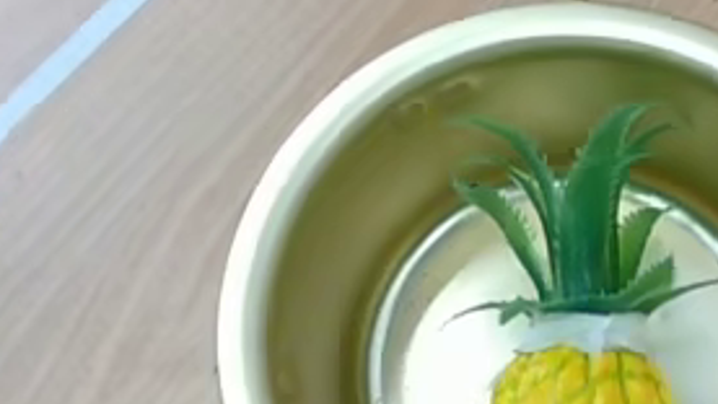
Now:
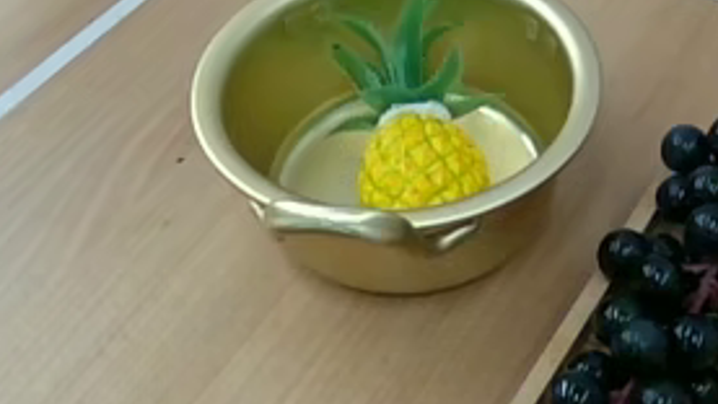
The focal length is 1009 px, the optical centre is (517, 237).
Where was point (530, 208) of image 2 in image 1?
out of view
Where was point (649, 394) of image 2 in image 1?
out of view
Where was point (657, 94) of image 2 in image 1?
out of view
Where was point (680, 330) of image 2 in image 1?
out of view
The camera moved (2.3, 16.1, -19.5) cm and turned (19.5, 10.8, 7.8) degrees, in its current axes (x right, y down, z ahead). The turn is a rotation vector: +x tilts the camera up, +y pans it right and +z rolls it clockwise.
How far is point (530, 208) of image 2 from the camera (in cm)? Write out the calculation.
Same point in image 1: out of view, so can't triangulate
Estimated depth ≈ 40.7 cm
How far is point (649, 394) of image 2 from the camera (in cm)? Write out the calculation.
Same point in image 1: out of view, so can't triangulate
Estimated depth ≈ 34.6 cm
